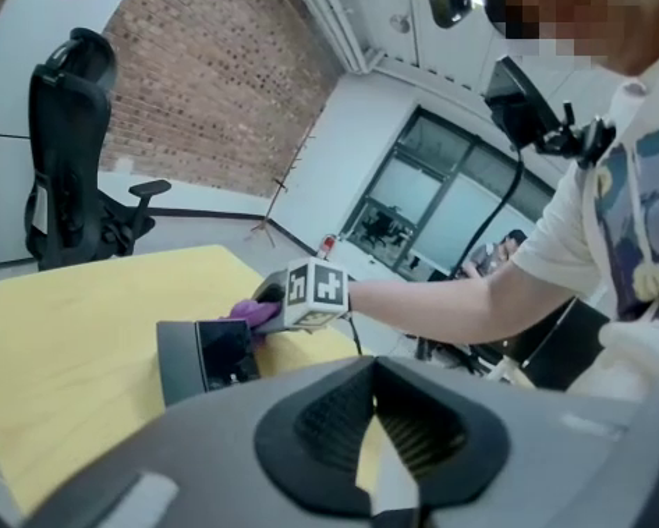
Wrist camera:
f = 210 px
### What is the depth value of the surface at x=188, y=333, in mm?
About 231mm.

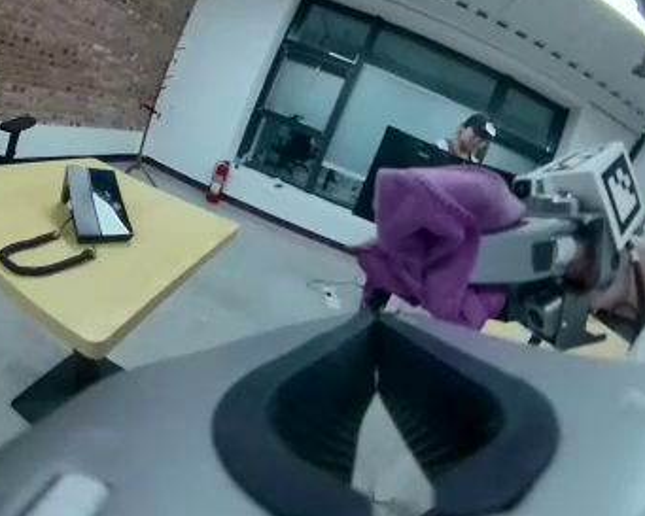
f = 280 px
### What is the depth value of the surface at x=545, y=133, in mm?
About 2502mm.

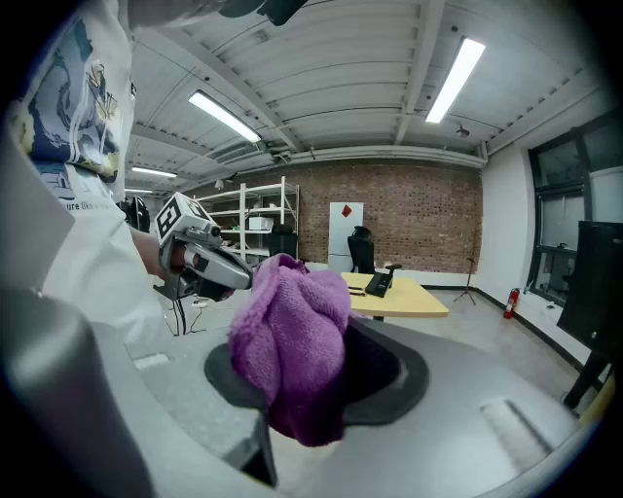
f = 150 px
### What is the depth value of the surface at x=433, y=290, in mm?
About 2251mm.

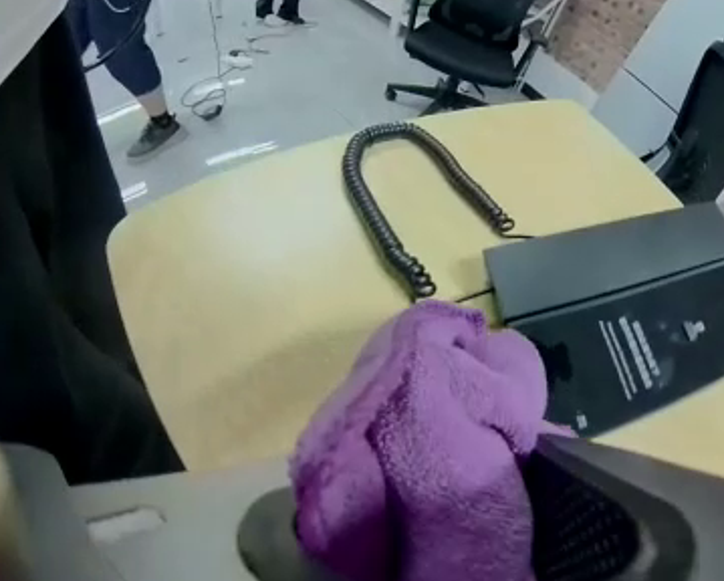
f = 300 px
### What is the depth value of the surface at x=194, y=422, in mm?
About 134mm.

